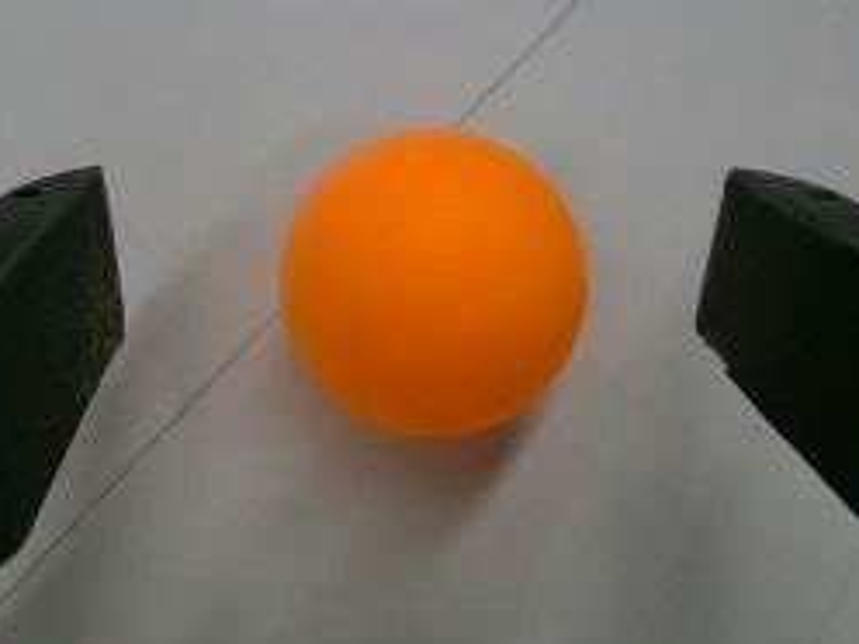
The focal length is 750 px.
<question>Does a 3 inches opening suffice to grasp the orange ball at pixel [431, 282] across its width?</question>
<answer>Yes.</answer>
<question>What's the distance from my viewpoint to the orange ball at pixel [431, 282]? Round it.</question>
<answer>~8 centimeters.</answer>
